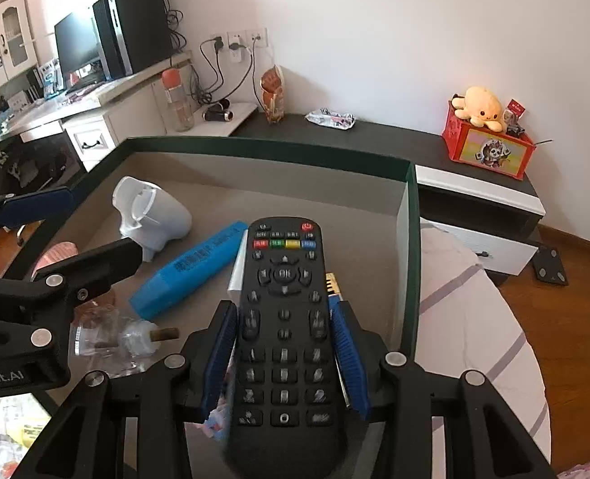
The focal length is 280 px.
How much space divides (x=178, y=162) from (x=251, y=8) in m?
0.997

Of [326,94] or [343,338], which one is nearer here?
[343,338]

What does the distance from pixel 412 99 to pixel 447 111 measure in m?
0.153

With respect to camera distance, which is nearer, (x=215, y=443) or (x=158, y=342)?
(x=215, y=443)

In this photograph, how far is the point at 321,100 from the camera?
1.048m

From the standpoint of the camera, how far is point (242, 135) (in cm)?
99.8

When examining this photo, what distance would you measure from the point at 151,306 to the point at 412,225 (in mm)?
172

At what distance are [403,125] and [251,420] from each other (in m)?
1.176

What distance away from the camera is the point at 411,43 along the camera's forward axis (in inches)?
30.17

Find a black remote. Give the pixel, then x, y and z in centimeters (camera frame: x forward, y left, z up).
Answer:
(283, 291), at (12.4, 0.5, -2.3)

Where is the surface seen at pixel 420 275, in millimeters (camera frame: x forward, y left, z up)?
(125, -61, -17)

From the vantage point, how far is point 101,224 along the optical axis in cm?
23.2

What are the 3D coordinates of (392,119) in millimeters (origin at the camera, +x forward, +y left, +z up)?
(1021, -407, 490)

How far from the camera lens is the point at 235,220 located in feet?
0.750

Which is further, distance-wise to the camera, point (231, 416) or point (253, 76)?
point (253, 76)

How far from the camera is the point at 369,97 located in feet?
3.212

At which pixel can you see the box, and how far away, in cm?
(270,151), 21.7 cm

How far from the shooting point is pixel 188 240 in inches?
8.52

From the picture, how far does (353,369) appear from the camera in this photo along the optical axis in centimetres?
8.0
